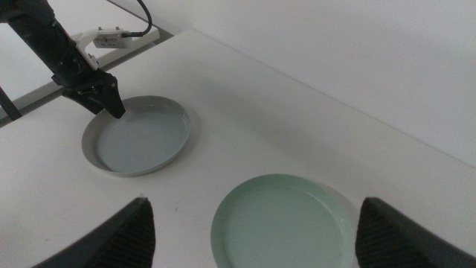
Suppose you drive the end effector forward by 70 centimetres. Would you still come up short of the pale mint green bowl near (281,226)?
no
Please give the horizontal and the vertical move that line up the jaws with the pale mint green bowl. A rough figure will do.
Shift 5 centimetres right and 22 centimetres down.
